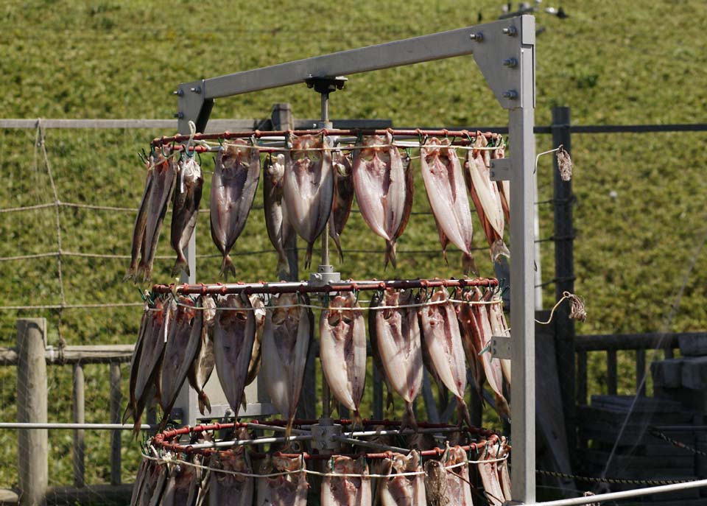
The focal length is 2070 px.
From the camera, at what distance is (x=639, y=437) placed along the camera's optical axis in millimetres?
13055

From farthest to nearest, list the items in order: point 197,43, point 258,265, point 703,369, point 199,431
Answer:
point 197,43 → point 258,265 → point 703,369 → point 199,431

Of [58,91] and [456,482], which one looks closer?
[456,482]

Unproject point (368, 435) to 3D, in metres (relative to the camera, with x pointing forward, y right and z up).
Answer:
(7.99, 0.06, -0.71)

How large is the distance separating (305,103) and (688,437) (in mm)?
17437

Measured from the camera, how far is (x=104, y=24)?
117 ft

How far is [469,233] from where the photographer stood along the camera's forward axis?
6.89 m

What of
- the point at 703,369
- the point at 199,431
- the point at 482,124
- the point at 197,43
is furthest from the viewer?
the point at 197,43

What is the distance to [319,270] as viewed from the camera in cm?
776

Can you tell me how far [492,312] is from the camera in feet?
24.1

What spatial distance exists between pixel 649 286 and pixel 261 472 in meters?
16.4

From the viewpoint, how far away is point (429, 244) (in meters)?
22.7

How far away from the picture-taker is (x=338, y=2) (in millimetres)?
40031

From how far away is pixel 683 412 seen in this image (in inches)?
524

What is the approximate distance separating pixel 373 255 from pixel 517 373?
638 inches

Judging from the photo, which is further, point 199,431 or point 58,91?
point 58,91

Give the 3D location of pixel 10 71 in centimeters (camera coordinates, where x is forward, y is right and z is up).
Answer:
(3045, -505, 268)

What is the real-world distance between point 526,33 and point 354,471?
155 centimetres

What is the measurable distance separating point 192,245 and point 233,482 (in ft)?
6.83

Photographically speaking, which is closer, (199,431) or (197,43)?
(199,431)

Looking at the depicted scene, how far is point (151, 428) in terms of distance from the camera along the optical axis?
902 centimetres

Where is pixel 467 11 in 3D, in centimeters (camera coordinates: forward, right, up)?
(4000, 220, 468)

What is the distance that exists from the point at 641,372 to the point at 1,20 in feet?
74.8
